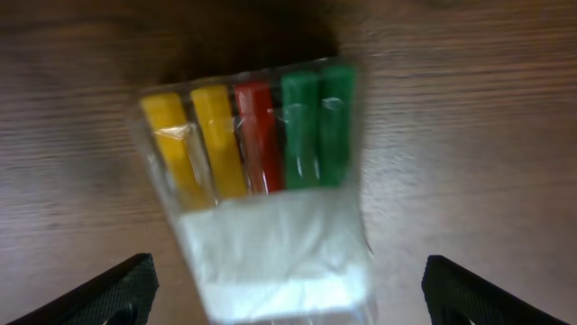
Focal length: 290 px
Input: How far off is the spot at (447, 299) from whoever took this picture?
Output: Maybe 0.081 metres.
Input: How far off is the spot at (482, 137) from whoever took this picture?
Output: Maybe 0.117 metres.
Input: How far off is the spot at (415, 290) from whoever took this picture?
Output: Maybe 0.159 metres.
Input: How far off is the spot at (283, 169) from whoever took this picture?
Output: Maybe 0.087 metres.
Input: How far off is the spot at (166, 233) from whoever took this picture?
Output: Maybe 0.125 metres.
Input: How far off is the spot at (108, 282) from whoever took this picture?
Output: Maybe 0.072 metres.
